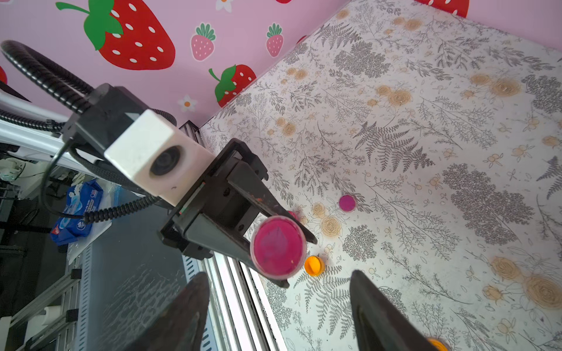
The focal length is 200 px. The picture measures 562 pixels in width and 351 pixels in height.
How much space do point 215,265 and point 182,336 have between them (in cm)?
42.8

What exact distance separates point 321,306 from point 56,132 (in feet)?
1.50

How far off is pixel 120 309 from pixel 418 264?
695 millimetres

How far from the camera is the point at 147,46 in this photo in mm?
520

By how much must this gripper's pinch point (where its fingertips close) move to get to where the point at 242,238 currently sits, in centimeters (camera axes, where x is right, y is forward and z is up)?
(-2.9, 6.3, 0.1)

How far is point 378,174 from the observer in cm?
40.0

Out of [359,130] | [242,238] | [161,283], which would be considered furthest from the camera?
[161,283]

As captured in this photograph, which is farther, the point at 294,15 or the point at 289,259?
the point at 294,15

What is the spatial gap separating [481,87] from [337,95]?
0.28 metres

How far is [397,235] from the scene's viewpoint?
34.8 cm

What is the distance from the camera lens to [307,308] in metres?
0.36

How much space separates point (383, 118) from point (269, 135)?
0.28 metres

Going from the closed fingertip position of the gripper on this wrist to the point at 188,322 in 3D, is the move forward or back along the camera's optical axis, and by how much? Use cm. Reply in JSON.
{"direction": "back", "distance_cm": 1.9}

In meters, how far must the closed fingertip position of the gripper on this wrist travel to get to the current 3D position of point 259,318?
0.36

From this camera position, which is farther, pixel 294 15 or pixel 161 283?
pixel 294 15

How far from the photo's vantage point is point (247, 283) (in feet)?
1.39

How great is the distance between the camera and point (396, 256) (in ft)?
1.10

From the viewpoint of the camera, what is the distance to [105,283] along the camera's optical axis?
0.57m

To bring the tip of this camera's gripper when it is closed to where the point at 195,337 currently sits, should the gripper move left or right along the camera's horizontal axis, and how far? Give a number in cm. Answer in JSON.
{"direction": "left", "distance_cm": 3.5}

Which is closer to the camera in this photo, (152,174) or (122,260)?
(152,174)

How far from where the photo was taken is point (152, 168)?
0.09m

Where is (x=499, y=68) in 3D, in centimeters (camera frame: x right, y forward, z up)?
(44.1, 39.0, 19.2)

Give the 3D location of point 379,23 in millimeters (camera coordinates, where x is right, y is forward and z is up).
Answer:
(288, 555, 394)

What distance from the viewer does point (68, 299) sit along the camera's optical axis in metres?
0.60

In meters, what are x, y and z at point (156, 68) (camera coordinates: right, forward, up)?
(-0.348, 0.562, 0.279)

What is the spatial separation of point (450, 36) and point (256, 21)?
0.51 m

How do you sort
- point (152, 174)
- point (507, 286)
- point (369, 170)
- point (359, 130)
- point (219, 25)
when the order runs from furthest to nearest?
1. point (219, 25)
2. point (359, 130)
3. point (369, 170)
4. point (507, 286)
5. point (152, 174)
